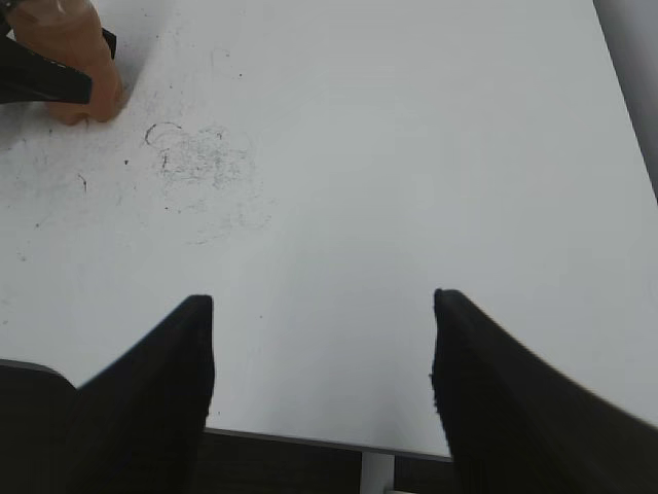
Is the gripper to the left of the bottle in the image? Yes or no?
no
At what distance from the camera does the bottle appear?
About 337 millimetres.
